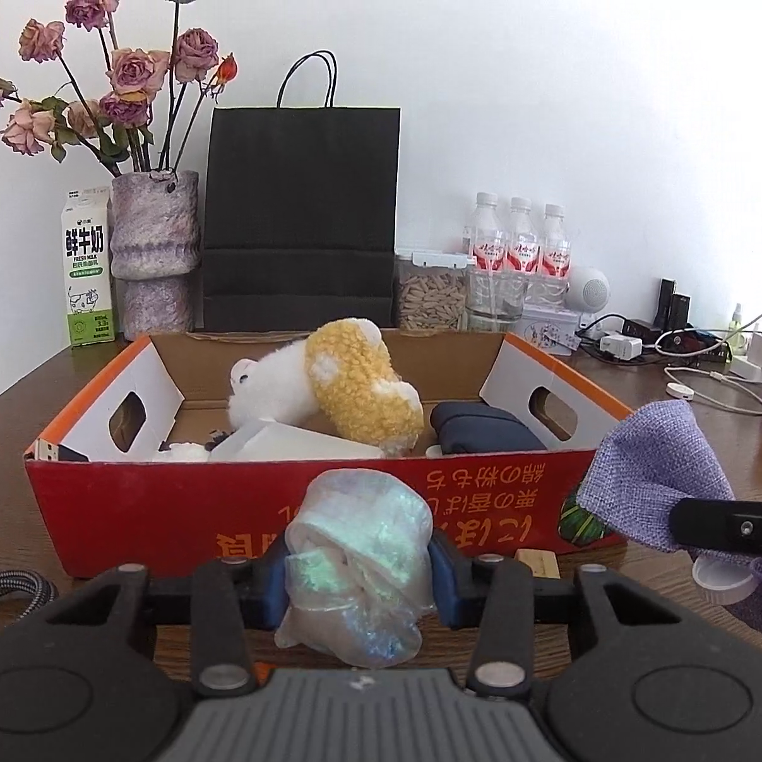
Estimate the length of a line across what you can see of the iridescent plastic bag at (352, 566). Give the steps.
Real span ~ 3.9 cm
Endpoints: (286, 561), (430, 574)
Apparent span = sqrt((430 - 286)**2 + (574 - 561)**2) = 145 px
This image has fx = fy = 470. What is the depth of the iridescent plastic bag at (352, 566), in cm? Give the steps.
Distance from the camera = focal length * real span / apparent span = 470 * 3.9 / 145 = 12.6 cm
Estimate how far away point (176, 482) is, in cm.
18.1
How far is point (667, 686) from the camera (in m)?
0.048
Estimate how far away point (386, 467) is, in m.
0.194
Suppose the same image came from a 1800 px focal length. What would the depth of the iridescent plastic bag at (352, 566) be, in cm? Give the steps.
Distance from the camera = focal length * real span / apparent span = 1800 * 3.9 / 145 = 48.4 cm
